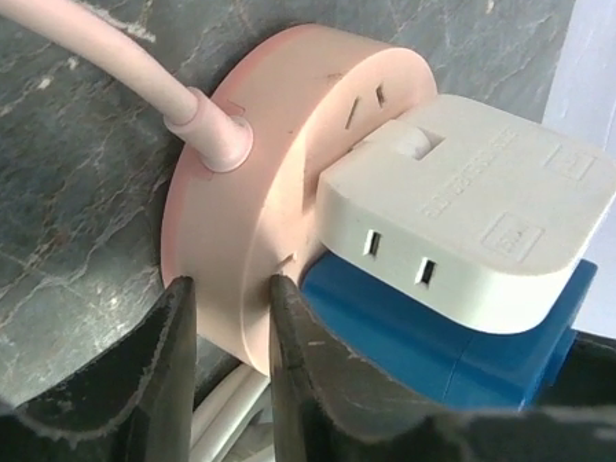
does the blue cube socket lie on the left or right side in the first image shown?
right
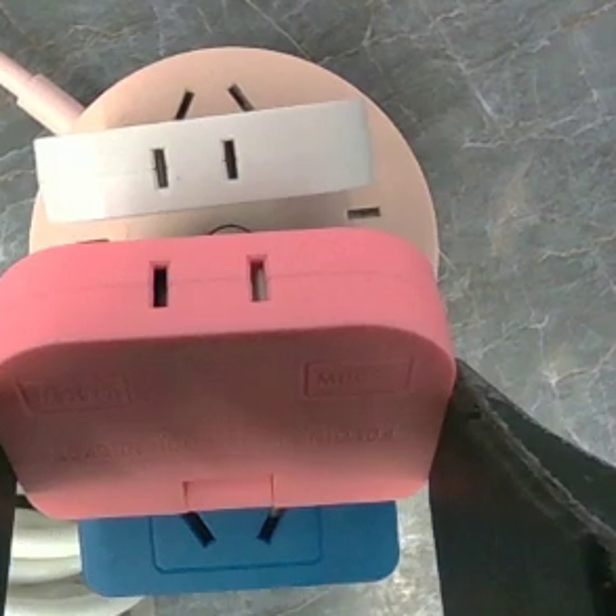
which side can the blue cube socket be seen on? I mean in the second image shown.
left
